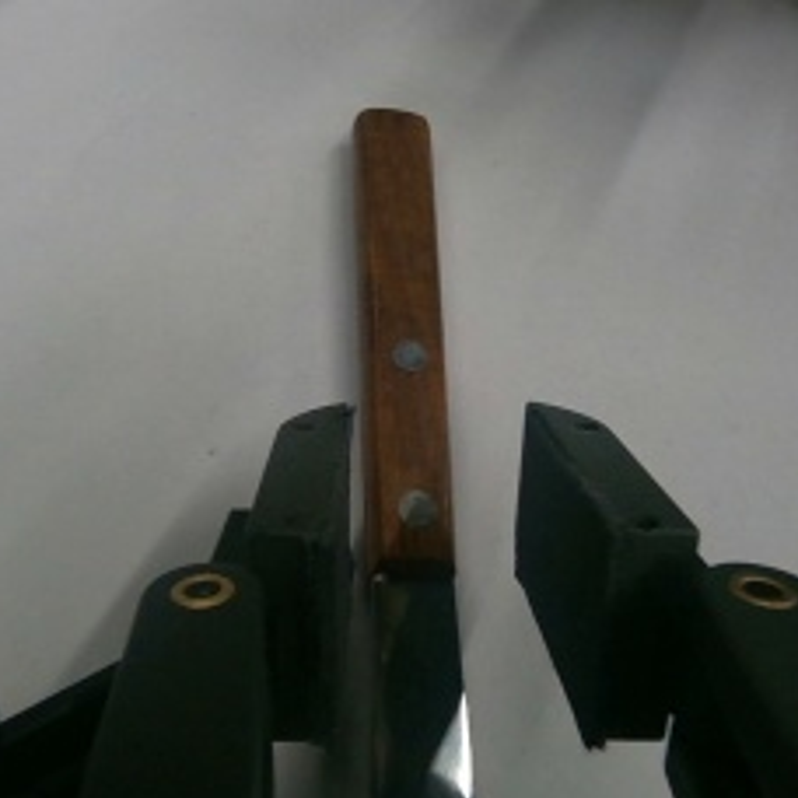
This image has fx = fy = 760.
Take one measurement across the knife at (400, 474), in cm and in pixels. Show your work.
Physical span ≈ 1.1 cm
Endpoints: (367, 475), (450, 473)
Span in the image = √((450 - 367)² + (475 - 473)²) = 83 px
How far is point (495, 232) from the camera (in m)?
0.163
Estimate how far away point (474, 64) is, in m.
0.190
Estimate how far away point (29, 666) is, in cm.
10.6
